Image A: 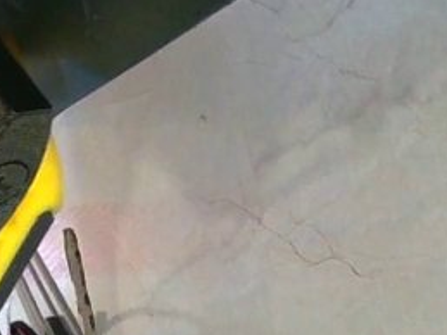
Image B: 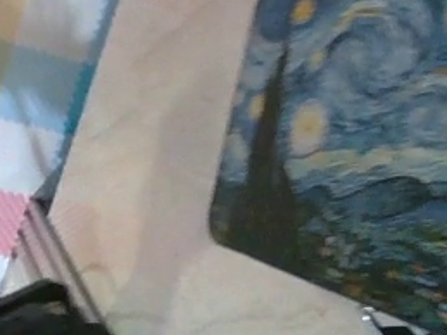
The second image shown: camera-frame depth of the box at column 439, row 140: 23.3 cm
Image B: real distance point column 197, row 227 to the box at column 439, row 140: 26.9 cm
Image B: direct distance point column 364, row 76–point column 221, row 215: 9.8 cm
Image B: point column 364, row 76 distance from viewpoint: 26.7 cm
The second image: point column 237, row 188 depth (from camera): 32.0 cm
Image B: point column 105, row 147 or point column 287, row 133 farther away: Point column 105, row 147
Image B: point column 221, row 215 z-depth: 32.7 cm
